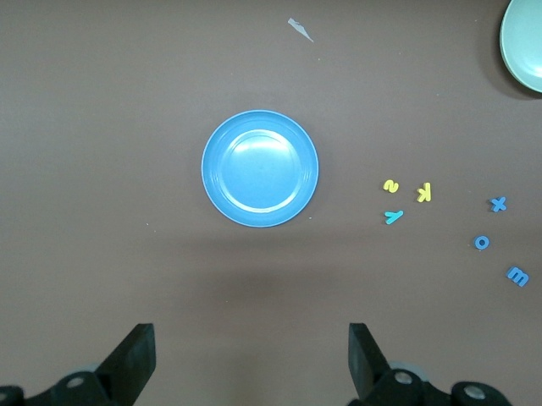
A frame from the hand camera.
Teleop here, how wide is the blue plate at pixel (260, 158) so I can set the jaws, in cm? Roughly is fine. Somewhere near 20 centimetres.
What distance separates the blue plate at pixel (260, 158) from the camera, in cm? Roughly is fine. I'd say 56 centimetres.
